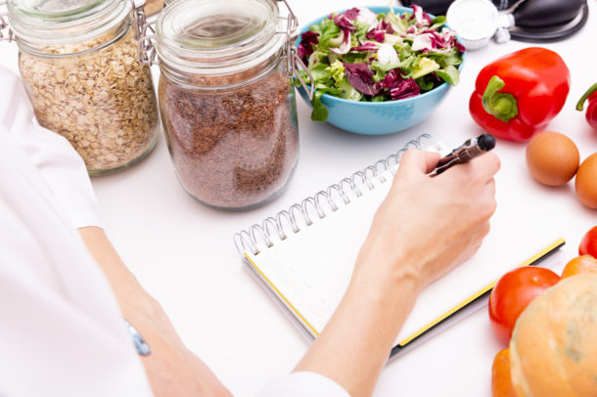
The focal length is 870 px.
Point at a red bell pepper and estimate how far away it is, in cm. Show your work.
Pixel: (520, 93)
Edge pixels: (478, 123), (563, 62)
Size in the image = sqrt((563 - 478)^2 + (123 - 62)^2) = 105 px
Actual size ≈ 8.6 cm
Distance from the camera = focal length * actual size / size in the image = 870 * 8.6 / 105 = 71.3 cm
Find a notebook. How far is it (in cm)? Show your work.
Pixel: (337, 240)
Edge pixels: (237, 248), (560, 245)
Size in the image = sqrt((560 - 237)^2 + (248 - 245)^2) = 323 px
Actual size ≈ 23.0 cm
Distance from the camera = focal length * actual size / size in the image = 870 * 23.0 / 323 = 62.0 cm
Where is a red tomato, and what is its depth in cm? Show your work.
Pixel: (516, 296)
Edge pixels: (492, 328), (540, 267)
Size in the image = sqrt((540 - 492)^2 + (328 - 267)^2) = 78 px
Actual size ≈ 5.0 cm
Distance from the camera = focal length * actual size / size in the image = 870 * 5.0 / 78 = 55.8 cm
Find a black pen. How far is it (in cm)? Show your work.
Pixel: (466, 152)
Edge pixels: (432, 172), (494, 138)
Size in the image = sqrt((494 - 432)^2 + (172 - 138)^2) = 71 px
Actual size ≈ 4.8 cm
Distance from the camera = focal length * actual size / size in the image = 870 * 4.8 / 71 = 58.8 cm
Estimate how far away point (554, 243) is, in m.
0.606
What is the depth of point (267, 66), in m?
0.618
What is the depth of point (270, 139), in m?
0.638
